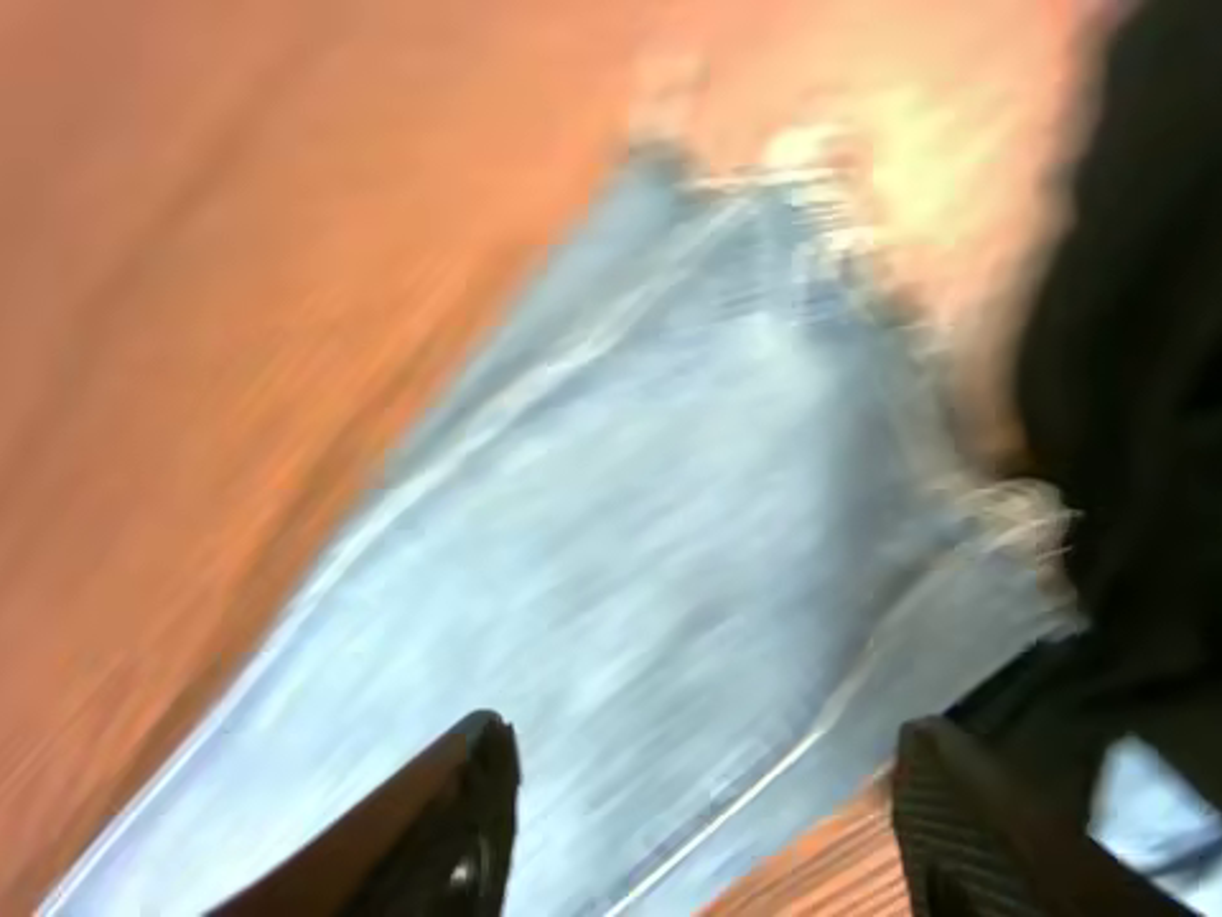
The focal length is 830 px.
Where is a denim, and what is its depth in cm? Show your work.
Location: (668, 559)
Edge pixels: (362, 504), (785, 840)
Size in the image = √((785 − 362)² + (840 − 504)²) = 540 px
Physical size ≈ 16.8 cm
Depth = focal length × physical size ÷ size in the image = 830 × 16.8 ÷ 540 = 25.8 cm
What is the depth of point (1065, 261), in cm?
18.1
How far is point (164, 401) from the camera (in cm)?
28.6
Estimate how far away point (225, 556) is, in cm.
29.5
